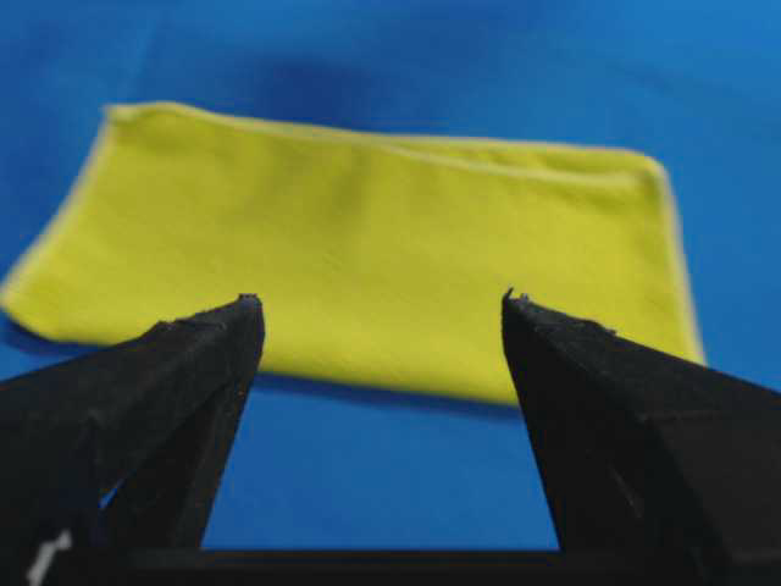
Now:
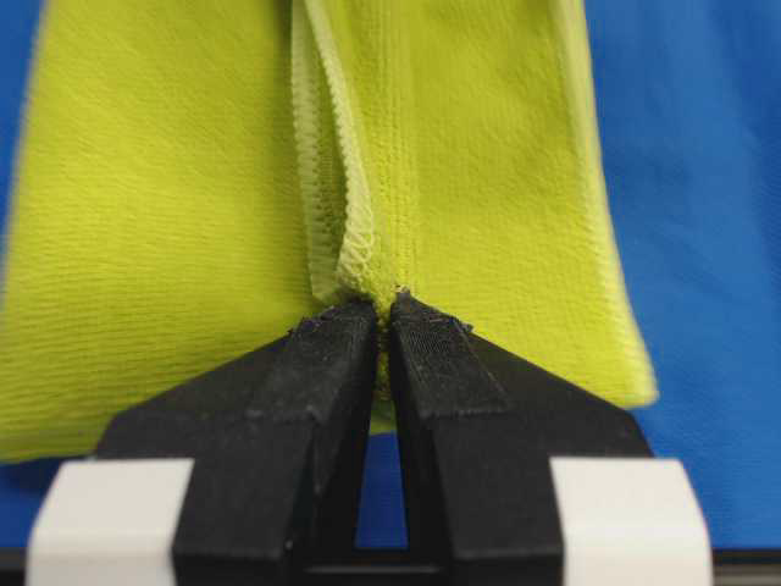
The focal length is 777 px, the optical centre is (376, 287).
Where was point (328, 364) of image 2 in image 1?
on the gripper
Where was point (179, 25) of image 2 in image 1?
[390, 261]
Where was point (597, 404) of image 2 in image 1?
on the gripper
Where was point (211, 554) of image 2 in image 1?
on the gripper
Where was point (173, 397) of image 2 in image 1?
on the gripper
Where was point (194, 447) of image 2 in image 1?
on the gripper
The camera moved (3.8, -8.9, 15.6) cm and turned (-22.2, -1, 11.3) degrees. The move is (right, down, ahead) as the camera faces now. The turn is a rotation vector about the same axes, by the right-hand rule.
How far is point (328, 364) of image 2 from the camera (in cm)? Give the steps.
Match in image 1: it moves with the camera, so can't triangulate
Estimated depth ≈ 10.0 cm
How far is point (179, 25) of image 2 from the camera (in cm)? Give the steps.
Match in image 1: (390, 261)
Lens distortion: small
Without the rotation = (390, 261) rotated by (22.2, 1, -11.3) degrees = (368, -63)
Shift in x = 368 - 179 = 189 px
Pixels from centre = 368 - 376 = -8 px
Depth = (focal length * move right - pixels from centre * move ahead) / shift = (777 * 3.8 - (-8) * 15.6) / 189 = (2952.6 - (-124.8)) / 189 = 3077.4 / 189 = 16.3 cm
